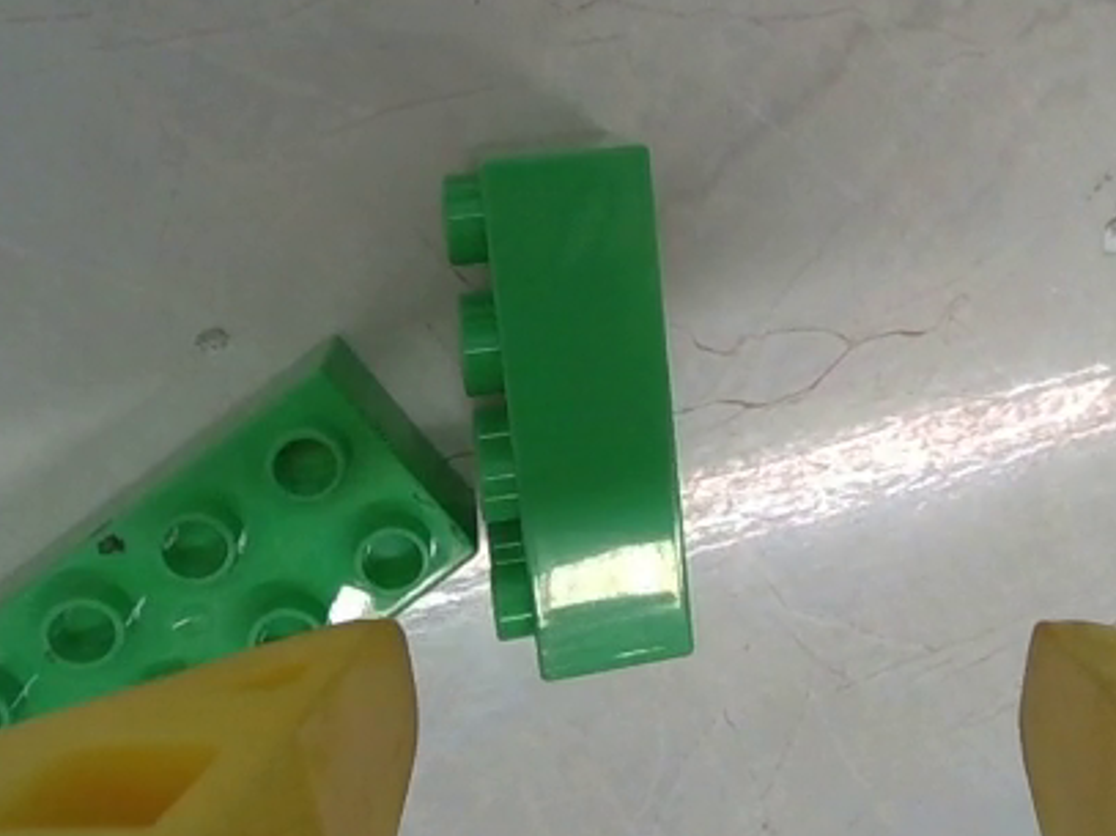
Sorting the image centre and the flat green lego at (193, 557) by x ascending, which comes first, the object or the centre?
the object
Shifting the long green lego at (568, 407) which way, right or left in the camera view, would widen the horizontal gap between it and the flat green lego at (193, 557)?
right
